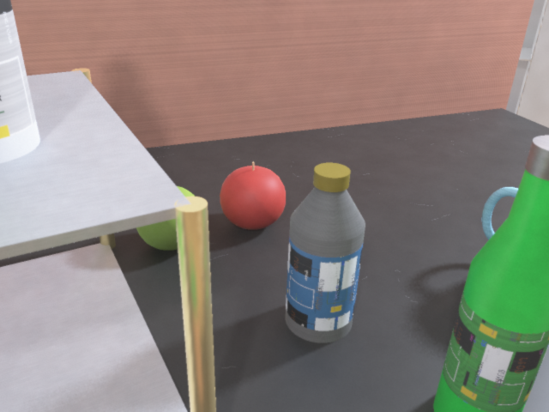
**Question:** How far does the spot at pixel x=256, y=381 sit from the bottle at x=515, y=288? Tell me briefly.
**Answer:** Best guess: 221 millimetres.

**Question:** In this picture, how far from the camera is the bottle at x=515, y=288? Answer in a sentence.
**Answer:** I'd say 315 millimetres.

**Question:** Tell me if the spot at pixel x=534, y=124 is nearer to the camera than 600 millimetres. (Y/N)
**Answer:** N.

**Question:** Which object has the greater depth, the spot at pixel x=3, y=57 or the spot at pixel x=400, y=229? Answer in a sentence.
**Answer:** I'd go with the spot at pixel x=400, y=229.

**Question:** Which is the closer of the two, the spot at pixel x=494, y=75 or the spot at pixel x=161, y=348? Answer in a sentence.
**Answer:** Pretty sure it's the spot at pixel x=161, y=348.

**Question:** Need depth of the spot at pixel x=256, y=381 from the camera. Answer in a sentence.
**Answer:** The depth is 428 millimetres.

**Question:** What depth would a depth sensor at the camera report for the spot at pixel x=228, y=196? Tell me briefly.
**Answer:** Looks like 605 millimetres.

